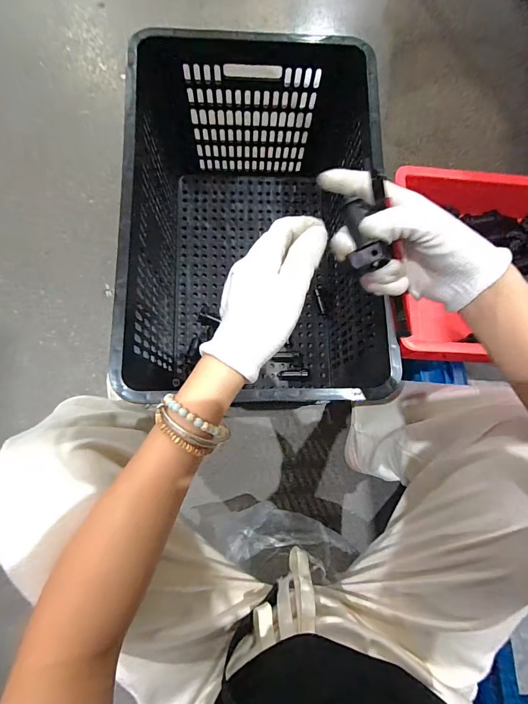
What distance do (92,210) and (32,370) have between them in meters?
0.38

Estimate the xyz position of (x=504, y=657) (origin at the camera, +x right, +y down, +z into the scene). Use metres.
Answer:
(0.331, 0.421, 0.487)

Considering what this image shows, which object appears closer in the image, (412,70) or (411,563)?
(411,563)

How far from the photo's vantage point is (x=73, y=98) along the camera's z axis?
2.809 feet

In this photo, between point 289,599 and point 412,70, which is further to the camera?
point 412,70

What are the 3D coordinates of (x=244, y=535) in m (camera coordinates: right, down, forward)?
(-0.032, 0.292, 0.562)

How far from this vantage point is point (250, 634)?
391mm

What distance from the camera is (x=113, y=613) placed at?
219 mm

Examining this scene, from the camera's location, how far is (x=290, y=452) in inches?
28.84

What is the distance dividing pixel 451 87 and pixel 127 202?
92.9 centimetres

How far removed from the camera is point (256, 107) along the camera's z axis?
0.64 m

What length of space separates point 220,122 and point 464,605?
805mm

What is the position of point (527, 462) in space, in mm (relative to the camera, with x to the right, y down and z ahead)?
(217, 91, 291)

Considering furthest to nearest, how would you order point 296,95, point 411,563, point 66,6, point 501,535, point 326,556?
1. point 66,6
2. point 296,95
3. point 326,556
4. point 411,563
5. point 501,535

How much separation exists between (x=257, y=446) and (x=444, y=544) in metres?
0.42

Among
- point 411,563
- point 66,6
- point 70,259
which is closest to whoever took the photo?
point 411,563

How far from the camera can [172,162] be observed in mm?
778

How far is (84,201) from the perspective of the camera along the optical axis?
802 millimetres

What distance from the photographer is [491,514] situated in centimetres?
31.6

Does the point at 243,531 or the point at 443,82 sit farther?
the point at 443,82

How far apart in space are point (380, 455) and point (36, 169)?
953mm

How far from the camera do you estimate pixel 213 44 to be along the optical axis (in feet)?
1.77

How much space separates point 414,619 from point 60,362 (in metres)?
0.73
